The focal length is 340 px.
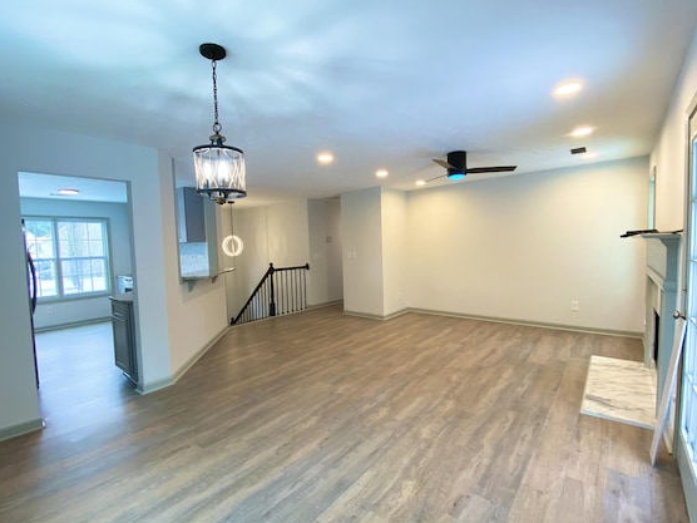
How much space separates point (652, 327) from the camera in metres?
3.68

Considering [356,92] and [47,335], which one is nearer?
[356,92]

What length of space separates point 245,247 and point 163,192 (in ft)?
17.9

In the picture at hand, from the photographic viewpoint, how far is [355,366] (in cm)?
399

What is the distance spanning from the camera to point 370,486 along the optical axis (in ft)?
6.67

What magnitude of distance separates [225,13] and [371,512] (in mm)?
2571

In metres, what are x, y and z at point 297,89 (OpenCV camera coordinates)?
(-0.34, -1.14, 2.25)

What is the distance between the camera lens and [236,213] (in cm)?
904

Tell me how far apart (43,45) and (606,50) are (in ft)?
9.76

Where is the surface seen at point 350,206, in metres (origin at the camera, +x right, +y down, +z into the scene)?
(0.03, -1.08, 6.64)

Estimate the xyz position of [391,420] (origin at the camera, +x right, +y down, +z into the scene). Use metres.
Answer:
(0.36, 1.32, 2.78)

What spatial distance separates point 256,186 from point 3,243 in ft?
11.4

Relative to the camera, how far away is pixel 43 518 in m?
1.85

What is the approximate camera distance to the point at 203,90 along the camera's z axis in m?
2.25

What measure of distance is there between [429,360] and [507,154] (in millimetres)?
2714

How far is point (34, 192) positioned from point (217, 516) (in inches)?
253

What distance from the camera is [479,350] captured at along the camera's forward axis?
4.43m

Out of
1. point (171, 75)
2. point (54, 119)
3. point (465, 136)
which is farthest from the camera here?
point (465, 136)

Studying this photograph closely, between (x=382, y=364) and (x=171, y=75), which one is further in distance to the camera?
(x=382, y=364)

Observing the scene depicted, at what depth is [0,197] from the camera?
2688 mm

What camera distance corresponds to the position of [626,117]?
2.94 m

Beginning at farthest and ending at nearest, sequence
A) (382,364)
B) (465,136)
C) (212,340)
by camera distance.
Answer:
(212,340)
(382,364)
(465,136)
